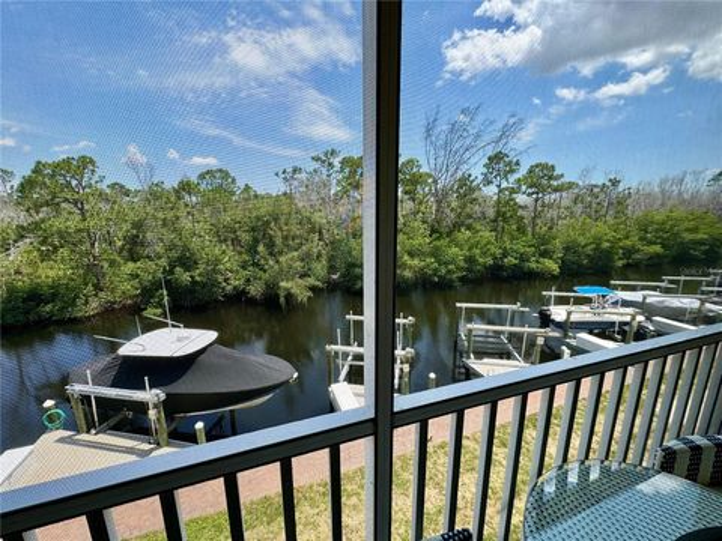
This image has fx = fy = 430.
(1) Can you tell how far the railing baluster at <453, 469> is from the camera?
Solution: 2.34 m.
